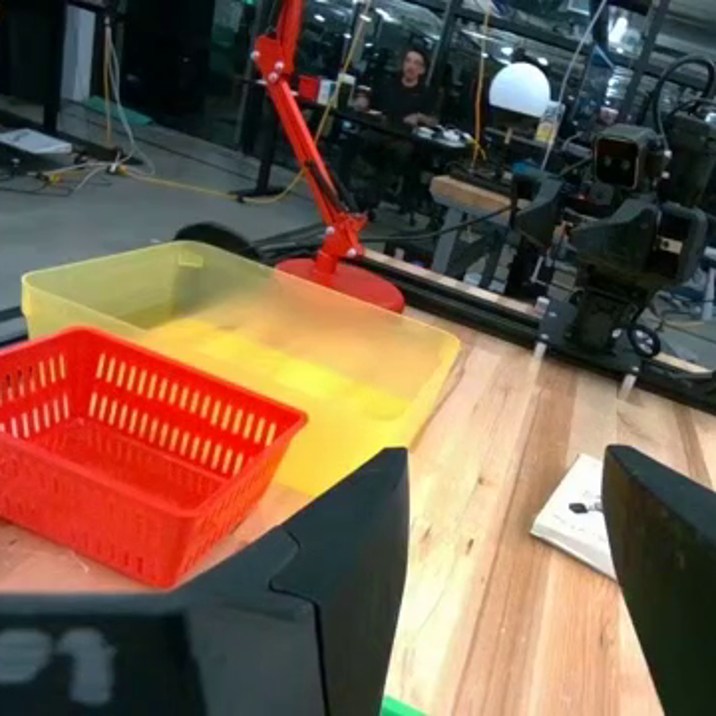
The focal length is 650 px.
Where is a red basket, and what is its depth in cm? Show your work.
Position in the image: (94, 440)
Endpoints: (47, 538), (126, 342)
Apparent size = sqrt((126 - 47)^2 + (538 - 342)^2) = 211 px
Actual size: about 11.3 cm
Distance = focal length * actual size / apparent size = 650 * 11.3 / 211 = 34.8 cm
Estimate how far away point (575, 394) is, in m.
0.670
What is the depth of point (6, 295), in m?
2.244
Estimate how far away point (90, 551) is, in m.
0.292
